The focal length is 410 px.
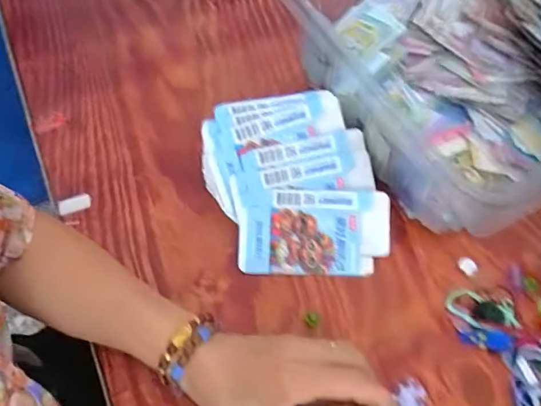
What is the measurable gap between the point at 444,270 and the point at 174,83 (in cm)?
38.9

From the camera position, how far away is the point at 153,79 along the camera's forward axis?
0.52 metres

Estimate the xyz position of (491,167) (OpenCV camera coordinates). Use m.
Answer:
(0.229, -0.036, 0.423)

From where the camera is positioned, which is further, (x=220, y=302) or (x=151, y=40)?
(x=151, y=40)

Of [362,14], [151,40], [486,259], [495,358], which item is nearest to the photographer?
[495,358]

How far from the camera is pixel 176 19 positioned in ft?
1.96

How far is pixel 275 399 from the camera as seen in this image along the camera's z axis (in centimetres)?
27.7

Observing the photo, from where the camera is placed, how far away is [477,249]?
0.42 meters

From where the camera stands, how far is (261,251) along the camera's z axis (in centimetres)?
40.6

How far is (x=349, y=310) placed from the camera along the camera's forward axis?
15.23 inches

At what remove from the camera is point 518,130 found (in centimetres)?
43.5

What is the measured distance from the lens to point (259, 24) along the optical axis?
0.57m

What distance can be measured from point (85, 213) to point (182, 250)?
4.40 inches

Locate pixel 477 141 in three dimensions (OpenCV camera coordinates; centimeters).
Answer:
(22.1, -6.6, 43.7)

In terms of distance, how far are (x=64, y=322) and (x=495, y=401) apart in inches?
14.55

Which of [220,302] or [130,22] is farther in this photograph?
[130,22]

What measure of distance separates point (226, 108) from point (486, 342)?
0.34 metres

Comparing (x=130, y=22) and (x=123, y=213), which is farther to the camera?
(x=130, y=22)

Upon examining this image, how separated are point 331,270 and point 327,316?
0.04m

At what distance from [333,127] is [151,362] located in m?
0.28

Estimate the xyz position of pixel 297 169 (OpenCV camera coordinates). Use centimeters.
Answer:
(2.7, -3.4, 42.2)

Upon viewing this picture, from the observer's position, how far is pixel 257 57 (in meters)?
0.57

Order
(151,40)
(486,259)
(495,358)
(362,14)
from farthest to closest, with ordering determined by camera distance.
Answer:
(151,40) → (362,14) → (486,259) → (495,358)
